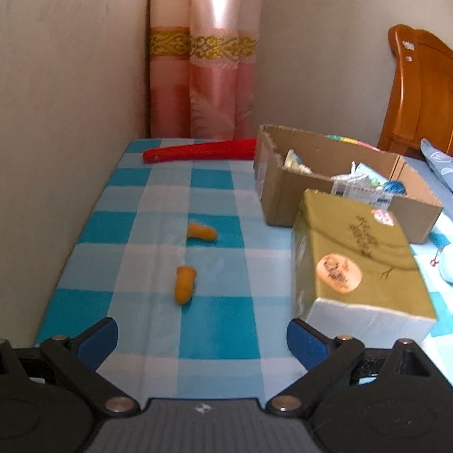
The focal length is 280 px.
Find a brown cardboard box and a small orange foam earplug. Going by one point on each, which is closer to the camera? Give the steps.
Brown cardboard box: at (280, 188), depth ≈ 25.5 cm
Small orange foam earplug: at (186, 274), depth ≈ 21.6 cm
Comparison: 21.6 < 25.5
Answer: small orange foam earplug
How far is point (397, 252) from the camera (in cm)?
17.4
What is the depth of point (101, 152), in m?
0.318
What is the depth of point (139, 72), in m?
0.450
